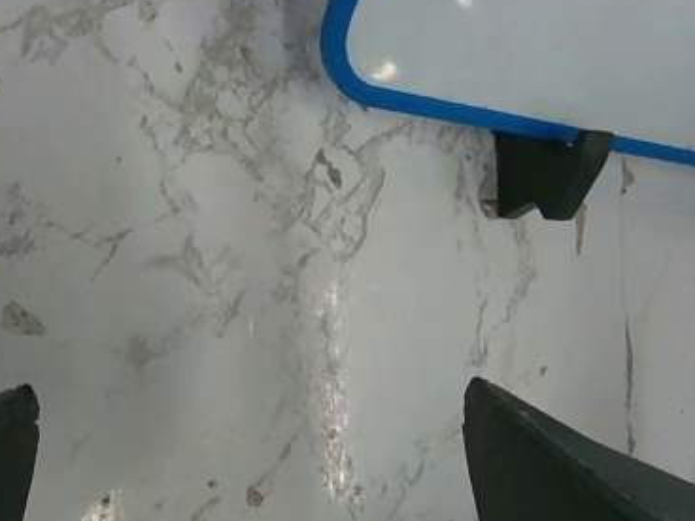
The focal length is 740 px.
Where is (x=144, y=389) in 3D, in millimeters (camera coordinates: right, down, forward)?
(-54, 34, 190)

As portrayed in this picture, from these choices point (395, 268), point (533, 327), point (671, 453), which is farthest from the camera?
point (671, 453)

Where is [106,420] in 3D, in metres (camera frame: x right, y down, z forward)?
(-0.062, 0.041, 0.183)

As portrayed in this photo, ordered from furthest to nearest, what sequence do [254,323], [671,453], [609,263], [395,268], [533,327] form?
1. [671,453]
2. [609,263]
3. [533,327]
4. [395,268]
5. [254,323]

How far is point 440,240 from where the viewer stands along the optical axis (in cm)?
25.7

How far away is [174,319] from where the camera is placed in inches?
7.72

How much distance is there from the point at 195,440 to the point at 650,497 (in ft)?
0.427

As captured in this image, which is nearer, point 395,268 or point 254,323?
point 254,323

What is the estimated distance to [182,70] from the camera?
202 millimetres

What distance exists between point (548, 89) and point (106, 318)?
15.2 centimetres

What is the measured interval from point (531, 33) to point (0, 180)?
15.3 cm

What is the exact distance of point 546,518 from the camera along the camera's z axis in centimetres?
10.9

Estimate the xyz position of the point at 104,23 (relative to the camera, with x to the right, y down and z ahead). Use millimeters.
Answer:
(-63, -61, 189)

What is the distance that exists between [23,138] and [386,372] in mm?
130

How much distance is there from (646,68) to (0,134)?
201 millimetres

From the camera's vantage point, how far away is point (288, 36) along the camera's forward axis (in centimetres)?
22.3

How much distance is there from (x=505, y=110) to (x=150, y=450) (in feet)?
0.481

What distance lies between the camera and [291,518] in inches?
8.46

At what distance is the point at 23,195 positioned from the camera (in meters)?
0.174

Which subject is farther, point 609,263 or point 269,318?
point 609,263

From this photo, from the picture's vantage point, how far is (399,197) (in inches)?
9.70

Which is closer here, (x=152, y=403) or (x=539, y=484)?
(x=539, y=484)

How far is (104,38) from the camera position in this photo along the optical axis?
18.9cm
